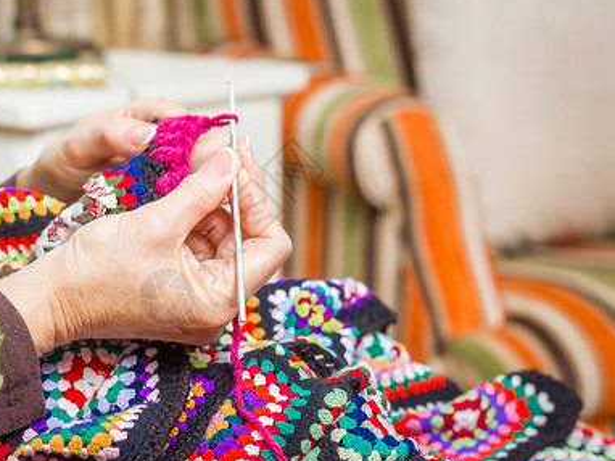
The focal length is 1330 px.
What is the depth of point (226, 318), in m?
0.726
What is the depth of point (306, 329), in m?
0.820
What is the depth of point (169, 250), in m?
0.712
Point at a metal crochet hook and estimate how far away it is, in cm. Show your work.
Pixel: (235, 203)
Edges: (229, 78), (242, 323)
Apparent size = sqrt((242 - 229)**2 + (323 - 78)**2) = 245 px
True size ~ 13.5 cm
Depth = focal length * true size / apparent size = 1330 * 13.5 / 245 = 73.3 cm
